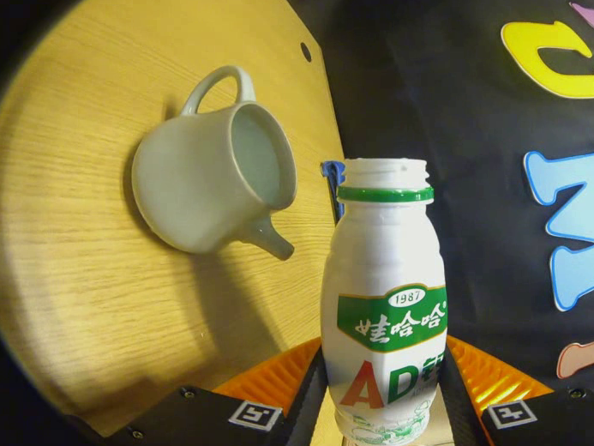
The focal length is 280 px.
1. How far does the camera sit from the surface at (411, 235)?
Looks like 81 millimetres.
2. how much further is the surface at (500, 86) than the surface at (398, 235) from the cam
233 millimetres more distance.
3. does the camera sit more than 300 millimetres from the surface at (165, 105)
No
